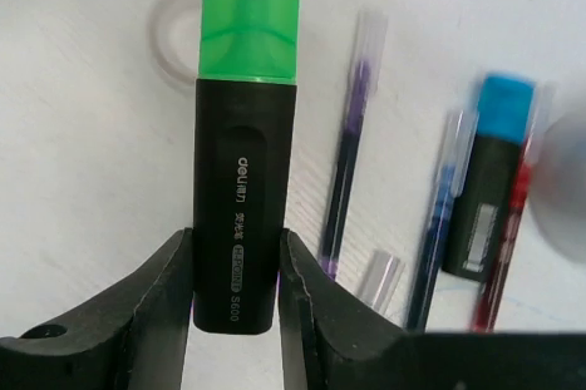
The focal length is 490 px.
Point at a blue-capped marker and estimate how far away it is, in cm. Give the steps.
Location: (506, 97)
Opposite edges: (465, 277), (511, 76)
Apparent span = √((511 - 465)² + (277 - 76)²) = 206 px
Real span ≈ 10.4 cm
Depth = focal length · real span / apparent span = 490 · 10.4 / 206 = 24.7 cm
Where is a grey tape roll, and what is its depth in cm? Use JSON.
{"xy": [574, 218], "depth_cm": 22.9}
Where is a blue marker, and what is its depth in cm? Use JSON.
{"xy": [459, 131], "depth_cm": 25.8}
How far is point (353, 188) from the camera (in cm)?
25.2
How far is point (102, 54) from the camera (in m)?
0.25
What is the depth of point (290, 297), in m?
0.10
